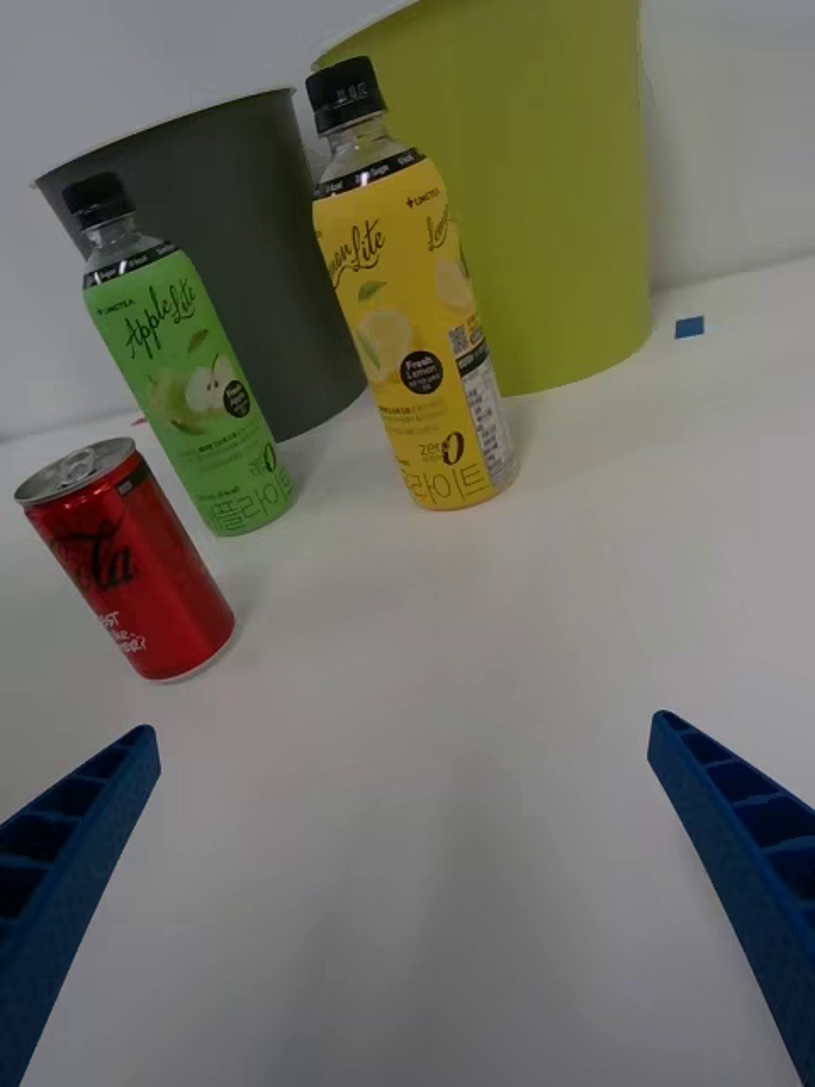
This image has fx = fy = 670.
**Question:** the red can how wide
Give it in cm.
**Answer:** 5.2

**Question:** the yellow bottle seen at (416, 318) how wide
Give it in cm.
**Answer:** 6.1

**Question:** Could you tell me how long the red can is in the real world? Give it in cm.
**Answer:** 11.0

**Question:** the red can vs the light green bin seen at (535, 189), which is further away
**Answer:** light green bin

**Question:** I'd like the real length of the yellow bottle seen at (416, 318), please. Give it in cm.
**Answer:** 20.6

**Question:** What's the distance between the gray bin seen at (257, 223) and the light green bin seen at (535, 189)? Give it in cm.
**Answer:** 19.8

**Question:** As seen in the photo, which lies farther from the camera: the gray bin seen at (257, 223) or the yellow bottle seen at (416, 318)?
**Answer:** gray bin

